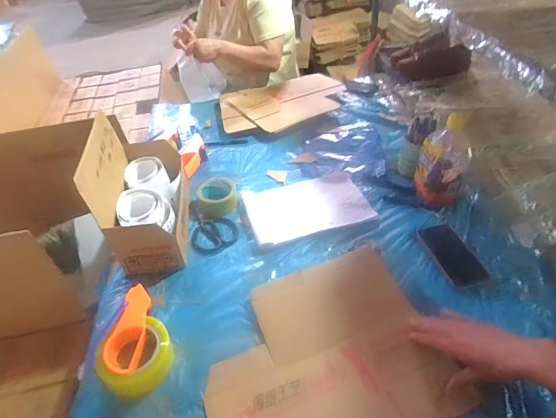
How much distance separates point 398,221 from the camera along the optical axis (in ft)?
2.749

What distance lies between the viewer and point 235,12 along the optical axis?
1.402 meters

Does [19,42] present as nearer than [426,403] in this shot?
No

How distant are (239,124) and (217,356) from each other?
2.512 ft

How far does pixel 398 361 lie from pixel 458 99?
1126mm

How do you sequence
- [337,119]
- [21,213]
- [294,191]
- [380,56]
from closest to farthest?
[294,191] < [21,213] < [337,119] < [380,56]

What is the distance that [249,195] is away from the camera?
0.894m

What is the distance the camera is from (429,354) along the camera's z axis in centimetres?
59.4

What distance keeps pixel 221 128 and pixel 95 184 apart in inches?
24.25

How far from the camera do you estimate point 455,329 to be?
574mm

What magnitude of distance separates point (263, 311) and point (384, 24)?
2475 mm

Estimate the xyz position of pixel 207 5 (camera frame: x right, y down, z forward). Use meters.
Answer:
(-0.300, -0.867, 1.551)

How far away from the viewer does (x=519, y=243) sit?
2.397ft

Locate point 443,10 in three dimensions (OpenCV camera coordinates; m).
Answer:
(0.490, -0.588, 1.073)

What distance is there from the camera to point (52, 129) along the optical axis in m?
0.982

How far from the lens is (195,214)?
0.891 m

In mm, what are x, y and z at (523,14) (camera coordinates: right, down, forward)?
(682, -539, 1008)

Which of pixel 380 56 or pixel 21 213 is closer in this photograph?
pixel 21 213

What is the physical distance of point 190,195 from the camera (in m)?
0.935

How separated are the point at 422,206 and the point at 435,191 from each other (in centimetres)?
4.7

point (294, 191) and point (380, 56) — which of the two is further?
point (380, 56)

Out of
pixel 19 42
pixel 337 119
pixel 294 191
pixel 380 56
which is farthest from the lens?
pixel 19 42

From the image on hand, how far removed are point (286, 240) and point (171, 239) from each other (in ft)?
0.787
